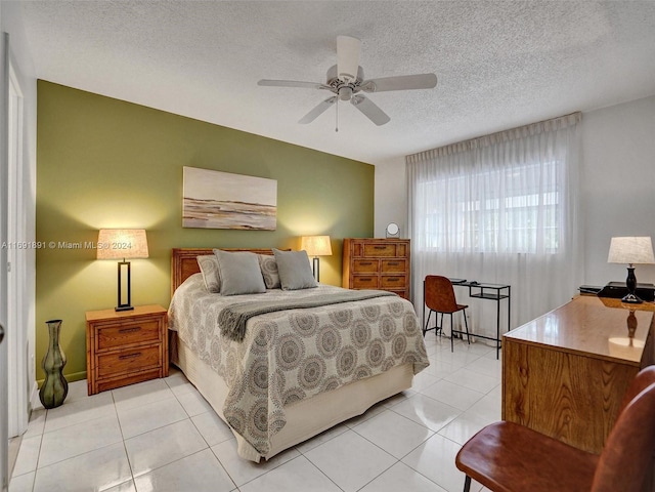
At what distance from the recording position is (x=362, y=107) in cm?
248

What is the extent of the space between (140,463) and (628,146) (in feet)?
15.6

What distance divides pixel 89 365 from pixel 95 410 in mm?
388

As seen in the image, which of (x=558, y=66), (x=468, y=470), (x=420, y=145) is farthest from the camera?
(x=420, y=145)

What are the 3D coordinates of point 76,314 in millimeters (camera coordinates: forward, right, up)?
(2875, -2263, -613)

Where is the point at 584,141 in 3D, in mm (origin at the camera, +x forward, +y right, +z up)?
(3375, 2722, 1098)

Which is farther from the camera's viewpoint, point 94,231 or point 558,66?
point 94,231

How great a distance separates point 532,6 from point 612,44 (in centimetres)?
85

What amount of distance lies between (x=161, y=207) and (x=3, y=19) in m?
1.91

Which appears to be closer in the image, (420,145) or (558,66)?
(558,66)

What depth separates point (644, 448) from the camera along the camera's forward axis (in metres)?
0.74

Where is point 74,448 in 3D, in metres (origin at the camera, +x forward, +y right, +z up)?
(1.94, -1.54, -1.23)

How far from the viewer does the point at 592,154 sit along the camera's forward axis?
334cm

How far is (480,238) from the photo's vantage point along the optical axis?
164 inches

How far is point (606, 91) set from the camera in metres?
2.91

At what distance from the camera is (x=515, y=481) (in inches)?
40.3

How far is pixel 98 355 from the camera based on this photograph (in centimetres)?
261

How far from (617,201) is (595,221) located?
0.26 m

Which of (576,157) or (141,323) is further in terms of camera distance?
(576,157)

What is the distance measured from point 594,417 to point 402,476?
100 centimetres

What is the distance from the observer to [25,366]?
7.00 ft

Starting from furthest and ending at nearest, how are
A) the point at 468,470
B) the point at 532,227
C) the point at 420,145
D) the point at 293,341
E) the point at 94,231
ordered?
the point at 420,145 → the point at 532,227 → the point at 94,231 → the point at 293,341 → the point at 468,470

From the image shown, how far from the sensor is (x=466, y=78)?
8.68 ft
